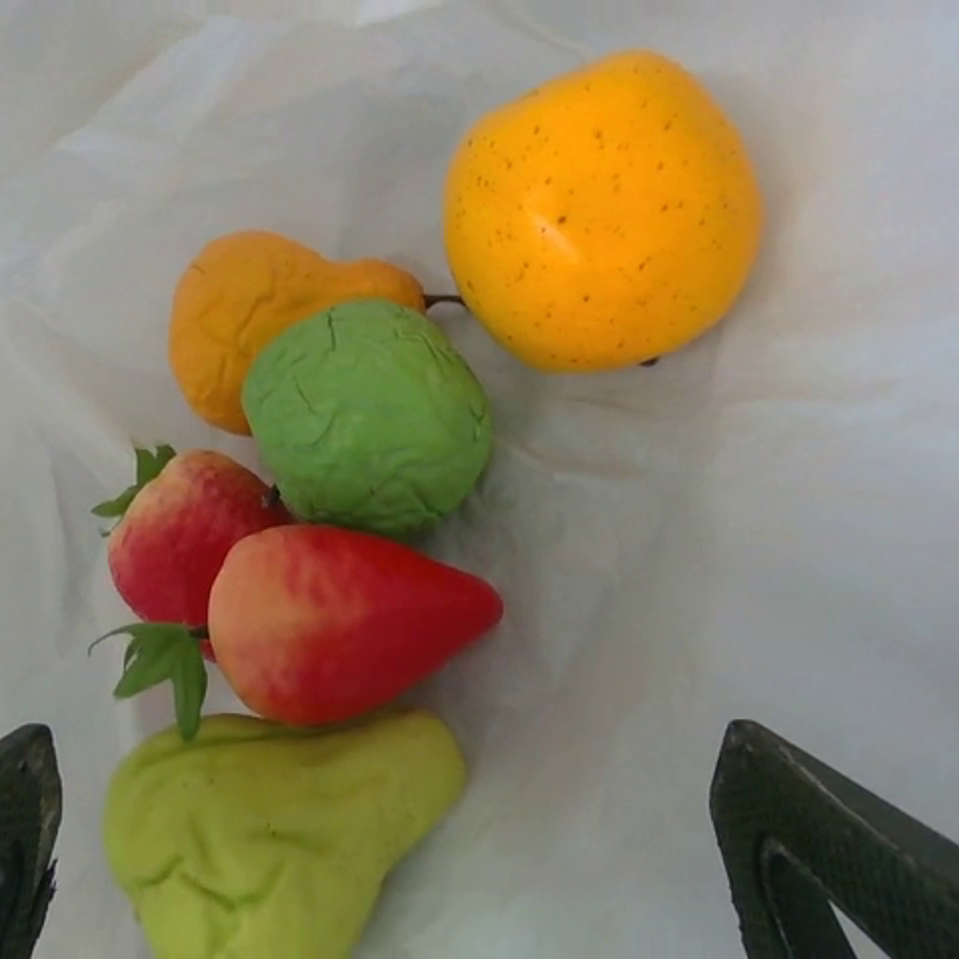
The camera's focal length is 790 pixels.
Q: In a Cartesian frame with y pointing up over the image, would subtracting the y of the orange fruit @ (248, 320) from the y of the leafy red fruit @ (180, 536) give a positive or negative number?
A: Negative.
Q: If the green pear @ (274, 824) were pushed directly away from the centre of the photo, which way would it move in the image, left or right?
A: Left.
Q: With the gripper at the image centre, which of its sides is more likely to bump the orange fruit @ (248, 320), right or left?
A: Left.
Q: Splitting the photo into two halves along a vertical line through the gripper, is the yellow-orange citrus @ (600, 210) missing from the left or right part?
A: Left.
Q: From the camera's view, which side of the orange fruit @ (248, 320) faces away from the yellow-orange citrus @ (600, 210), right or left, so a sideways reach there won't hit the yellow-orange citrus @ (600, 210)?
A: Left.
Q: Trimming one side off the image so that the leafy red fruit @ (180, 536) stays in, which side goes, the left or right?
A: Right.
